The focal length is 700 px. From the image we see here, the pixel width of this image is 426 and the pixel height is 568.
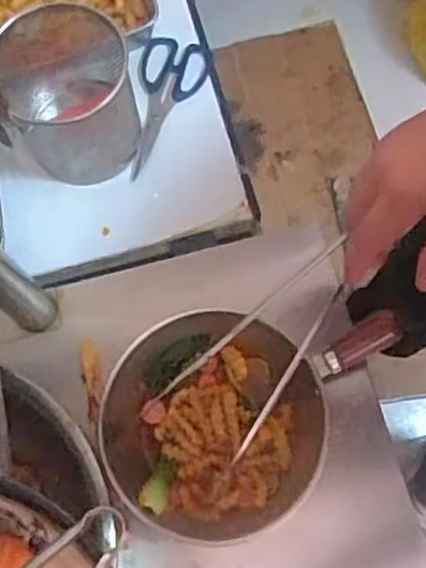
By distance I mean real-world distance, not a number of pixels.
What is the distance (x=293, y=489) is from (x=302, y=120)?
1.126m

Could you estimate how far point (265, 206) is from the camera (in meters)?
1.509

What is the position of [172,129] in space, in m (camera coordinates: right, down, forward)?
(-0.048, -0.183, 0.816)

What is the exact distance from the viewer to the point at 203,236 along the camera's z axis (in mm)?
815

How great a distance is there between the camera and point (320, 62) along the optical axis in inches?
64.06

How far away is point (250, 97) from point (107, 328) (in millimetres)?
973

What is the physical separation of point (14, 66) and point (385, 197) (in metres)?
0.521

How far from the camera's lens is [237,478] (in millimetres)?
627

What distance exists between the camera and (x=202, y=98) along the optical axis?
2.712 feet

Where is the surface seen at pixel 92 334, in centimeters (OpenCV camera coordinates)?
(-12.7, 5.1, 75.4)

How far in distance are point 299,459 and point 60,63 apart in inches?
20.12

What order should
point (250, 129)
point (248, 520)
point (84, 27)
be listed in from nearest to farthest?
point (248, 520)
point (84, 27)
point (250, 129)

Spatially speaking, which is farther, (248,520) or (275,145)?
(275,145)

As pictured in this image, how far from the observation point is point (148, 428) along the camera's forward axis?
2.138 feet

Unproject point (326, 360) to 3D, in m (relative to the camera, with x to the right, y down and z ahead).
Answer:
(0.097, 0.064, 0.607)

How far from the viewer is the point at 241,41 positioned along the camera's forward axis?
162.1cm

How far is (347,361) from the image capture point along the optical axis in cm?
59.4

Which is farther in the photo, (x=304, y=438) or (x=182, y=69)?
(x=182, y=69)

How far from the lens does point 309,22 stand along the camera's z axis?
1643 mm

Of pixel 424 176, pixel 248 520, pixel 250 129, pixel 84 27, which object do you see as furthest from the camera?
pixel 250 129

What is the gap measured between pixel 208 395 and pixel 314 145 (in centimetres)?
105.4

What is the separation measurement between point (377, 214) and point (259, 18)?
1330 mm
